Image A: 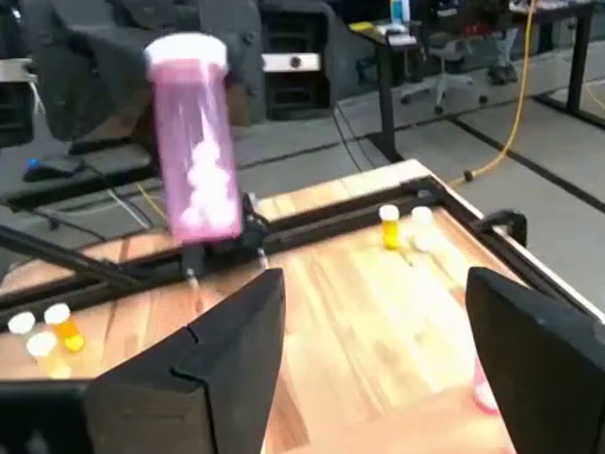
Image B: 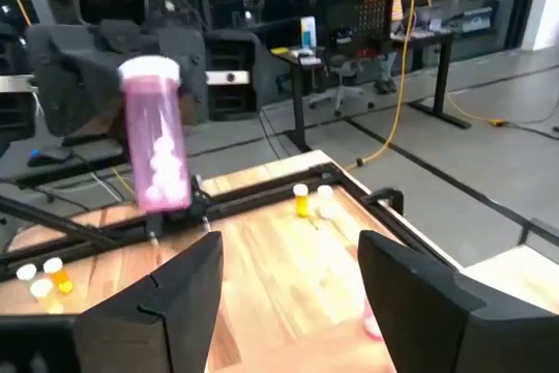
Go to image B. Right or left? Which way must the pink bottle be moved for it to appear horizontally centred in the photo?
right
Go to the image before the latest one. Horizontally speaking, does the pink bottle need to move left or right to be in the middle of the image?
right
